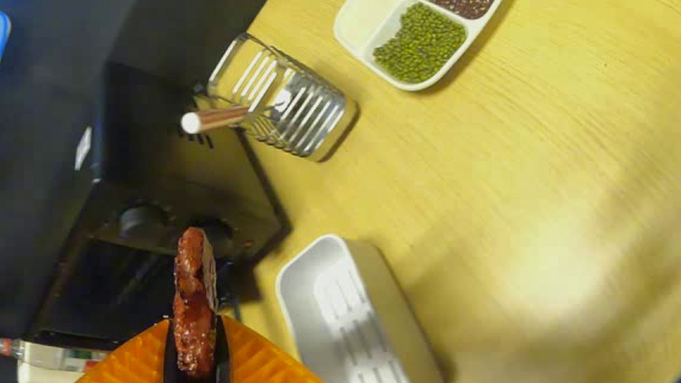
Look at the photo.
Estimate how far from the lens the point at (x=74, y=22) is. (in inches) 14 inches
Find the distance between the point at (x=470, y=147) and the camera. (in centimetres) 26 centimetres
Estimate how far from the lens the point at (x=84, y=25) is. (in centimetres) 37 centimetres
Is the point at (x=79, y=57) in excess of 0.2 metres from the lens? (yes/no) yes
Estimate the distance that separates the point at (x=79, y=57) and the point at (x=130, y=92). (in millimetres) 190 millimetres
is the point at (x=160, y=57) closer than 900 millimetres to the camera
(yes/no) yes
